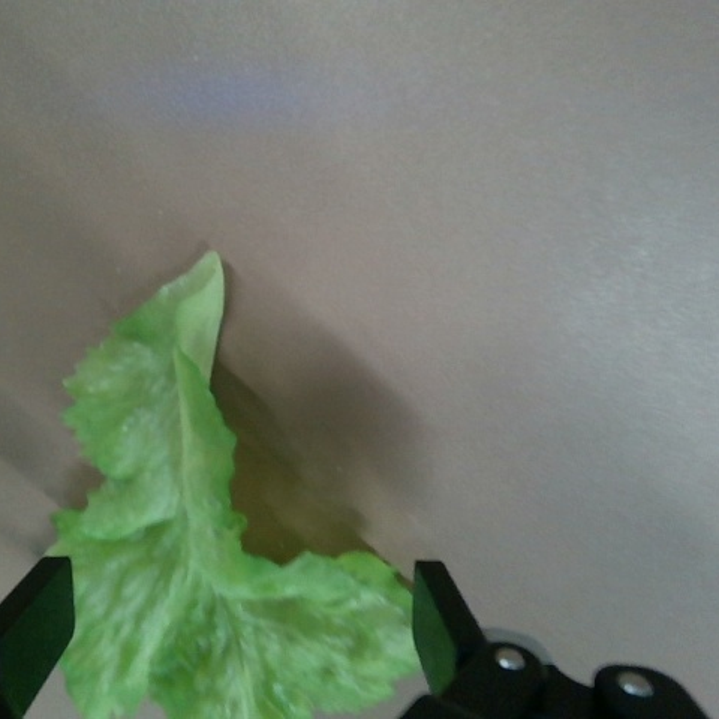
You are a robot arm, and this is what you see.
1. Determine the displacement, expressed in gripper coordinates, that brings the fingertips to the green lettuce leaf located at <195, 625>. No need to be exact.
Go 0.02 metres to the left, 0.03 metres down and 0.02 metres forward.
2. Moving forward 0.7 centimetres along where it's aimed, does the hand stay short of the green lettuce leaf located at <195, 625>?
yes
